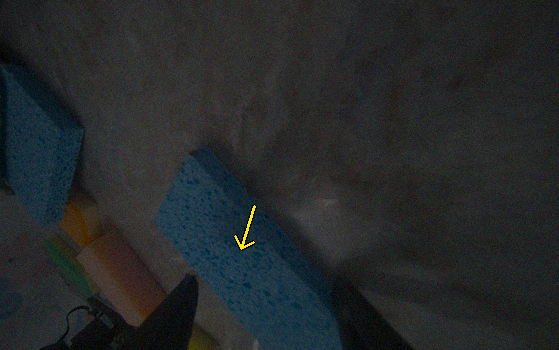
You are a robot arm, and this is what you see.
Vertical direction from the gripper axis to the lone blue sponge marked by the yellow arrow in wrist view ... up
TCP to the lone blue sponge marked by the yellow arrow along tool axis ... 0.01 m
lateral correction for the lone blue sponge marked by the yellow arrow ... left 0.01 m
